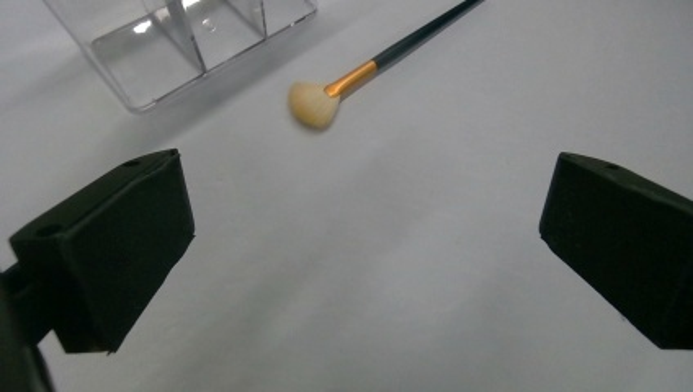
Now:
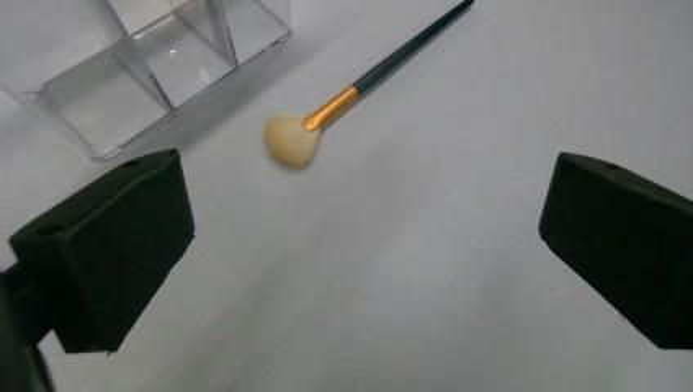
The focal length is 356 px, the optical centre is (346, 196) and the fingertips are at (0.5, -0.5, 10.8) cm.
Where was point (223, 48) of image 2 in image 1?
[254, 20]
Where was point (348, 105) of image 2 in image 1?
[367, 77]
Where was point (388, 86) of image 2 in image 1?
[405, 64]
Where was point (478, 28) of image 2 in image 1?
[491, 18]
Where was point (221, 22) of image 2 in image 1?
out of view
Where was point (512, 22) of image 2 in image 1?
[523, 14]
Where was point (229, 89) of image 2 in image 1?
[257, 57]
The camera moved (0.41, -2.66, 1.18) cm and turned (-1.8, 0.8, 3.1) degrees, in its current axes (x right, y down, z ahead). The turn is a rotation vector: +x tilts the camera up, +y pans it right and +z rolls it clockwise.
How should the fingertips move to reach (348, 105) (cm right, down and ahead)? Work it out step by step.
Same point in image 1: (367, 77)
Lens distortion: small
Without the rotation = (367, 77) rotated by (1.8, -0.8, -3.1) degrees = (355, 64)
Disparity in y = 64 − 105 = -41 px
Pixels from centre = 64 − 196 = -132 px
Depth = (focal length × move down − pixels from centre × move ahead) ÷ disparity = (356 × (-2.66) − (-132) × 1.18) ÷ (-41) = (-946.96 − (-155.76)) ÷ (-41) = -791.2 ÷ (-41) = 19.3 cm
Right of the camera = (x − centre x) × depth ÷ focal length = (348 − 346) × 19.3 ÷ 356 = 0.1 cm
Down from the camera = (y − centre y) × depth ÷ focal length = (105 − 196) × 19.3 ÷ 356 = -4.9 cm
Offset = (right, down, depth) − fingertips = (0.1, -4.9, 19.3) − (0.5, -0.5, 10.8) = (-0.4, -4.4, 8.5) cm
Between the fingers? no
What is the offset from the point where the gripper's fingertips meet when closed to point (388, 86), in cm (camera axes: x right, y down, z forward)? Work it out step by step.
Same point in image 1: (405, 64)
Lens distortion: small
Without the rotation = (405, 64) rotated by (1.8, -0.8, -3.1) degrees = (393, 49)
Disparity in y = 49 − 86 = -37 px
Pixels from centre = 49 − 196 = -147 px
Depth = (focal length × move down − pixels from centre × move ahead) ÷ disparity = (356 × (-2.66) − (-147) × 1.18) ÷ (-37) = (-946.96 − (-173.46)) ÷ (-37) = -773.5 ÷ (-37) = 20.9 cm
Right of the camera = (x − centre x) × depth ÷ focal length = (388 − 346) × 20.9 ÷ 356 = 2.5 cm
Down from the camera = (y − centre y) × depth ÷ focal length = (86 − 196) × 20.9 ÷ 356 = -6.5 cm
Offset = (right, down, depth) − fingertips = (2.5, -6.5, 20.9) − (0.5, -0.5, 10.8) = (2.0, -6.0, 10.1) cm
Between the fingers? no
